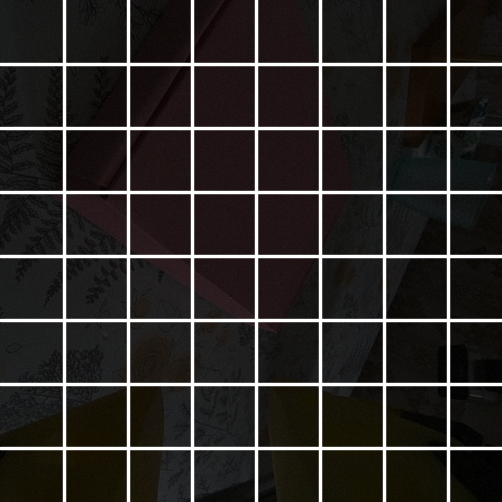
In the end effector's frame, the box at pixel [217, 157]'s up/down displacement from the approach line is 1.2 inches up.
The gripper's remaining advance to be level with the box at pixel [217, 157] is 4.3 inches.
